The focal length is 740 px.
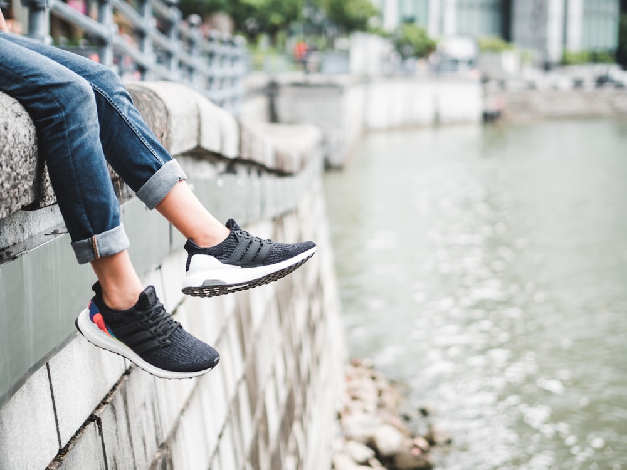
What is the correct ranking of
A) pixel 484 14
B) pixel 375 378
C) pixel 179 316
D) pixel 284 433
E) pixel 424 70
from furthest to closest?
1. pixel 484 14
2. pixel 424 70
3. pixel 375 378
4. pixel 284 433
5. pixel 179 316

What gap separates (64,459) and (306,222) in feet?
16.1

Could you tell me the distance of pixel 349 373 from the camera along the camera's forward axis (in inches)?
328

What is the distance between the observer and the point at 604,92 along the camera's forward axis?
4362cm

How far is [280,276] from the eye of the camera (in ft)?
6.65

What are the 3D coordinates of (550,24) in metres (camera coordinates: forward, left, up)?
(56.94, -18.29, 16.21)

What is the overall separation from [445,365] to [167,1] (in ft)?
17.0

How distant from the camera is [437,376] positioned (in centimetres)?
851

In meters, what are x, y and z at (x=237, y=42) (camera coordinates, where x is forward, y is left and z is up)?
(10.08, 1.04, 2.63)

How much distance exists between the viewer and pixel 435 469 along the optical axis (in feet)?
21.6

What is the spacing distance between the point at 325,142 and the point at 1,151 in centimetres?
2150

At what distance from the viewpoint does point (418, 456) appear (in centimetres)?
653

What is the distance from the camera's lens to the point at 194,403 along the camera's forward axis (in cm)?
257

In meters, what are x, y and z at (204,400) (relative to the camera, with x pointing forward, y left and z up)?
(2.69, 0.40, -0.60)

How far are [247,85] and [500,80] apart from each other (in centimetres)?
3094

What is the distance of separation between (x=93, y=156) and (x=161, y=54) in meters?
5.85

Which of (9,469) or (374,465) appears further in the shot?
(374,465)

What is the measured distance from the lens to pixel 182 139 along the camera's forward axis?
258 cm

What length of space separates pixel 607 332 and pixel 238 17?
21.9 m

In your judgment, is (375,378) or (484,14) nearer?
(375,378)

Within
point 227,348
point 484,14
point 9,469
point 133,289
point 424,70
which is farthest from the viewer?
point 484,14

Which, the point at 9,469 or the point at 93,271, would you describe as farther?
the point at 93,271

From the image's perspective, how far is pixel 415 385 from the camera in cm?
830
